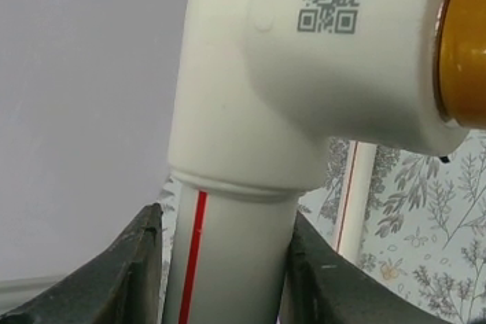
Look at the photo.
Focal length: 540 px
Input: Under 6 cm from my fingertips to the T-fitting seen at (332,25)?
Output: No
